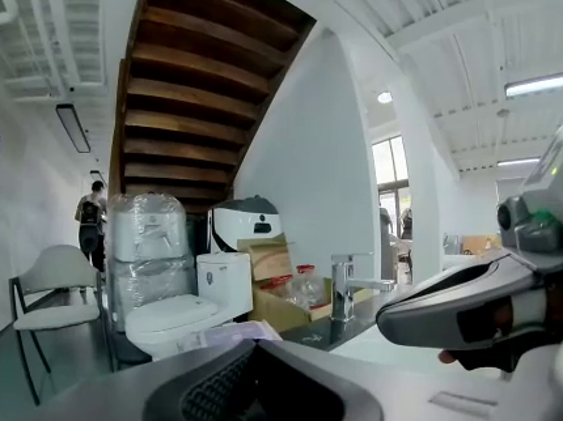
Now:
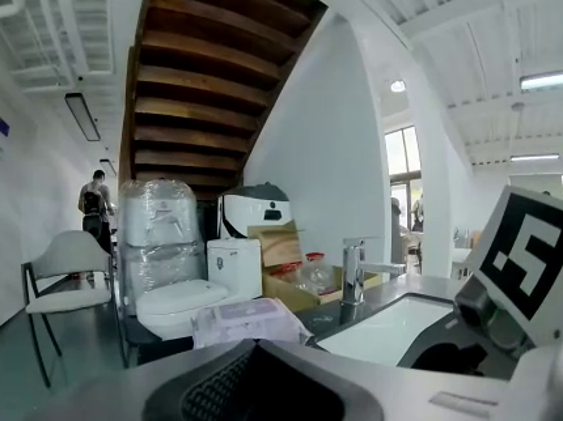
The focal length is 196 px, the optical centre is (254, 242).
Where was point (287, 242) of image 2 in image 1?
[277, 255]
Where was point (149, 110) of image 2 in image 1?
[140, 123]
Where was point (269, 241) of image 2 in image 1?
[258, 254]
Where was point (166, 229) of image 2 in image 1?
[156, 244]
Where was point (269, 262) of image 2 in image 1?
[259, 275]
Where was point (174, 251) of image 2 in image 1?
[164, 266]
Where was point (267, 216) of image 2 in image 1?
[257, 229]
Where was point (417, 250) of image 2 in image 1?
[407, 257]
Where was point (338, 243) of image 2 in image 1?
[327, 258]
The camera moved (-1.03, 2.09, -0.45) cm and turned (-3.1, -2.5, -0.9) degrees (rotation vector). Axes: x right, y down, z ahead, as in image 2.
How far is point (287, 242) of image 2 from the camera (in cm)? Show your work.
Same point in image 1: (277, 255)
Lens distortion: small
With the camera's turn undone = (277, 255) rotated by (3.1, 2.5, 0.9) degrees = (286, 245)
Shift in y = 245 − 242 = 3 px, too small to triangulate
Estimated depth ≈ 129.4 cm
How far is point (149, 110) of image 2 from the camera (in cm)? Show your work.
Same point in image 1: (140, 123)
Lens distortion: too large to triangulate
Estimated depth ≈ 139.1 cm
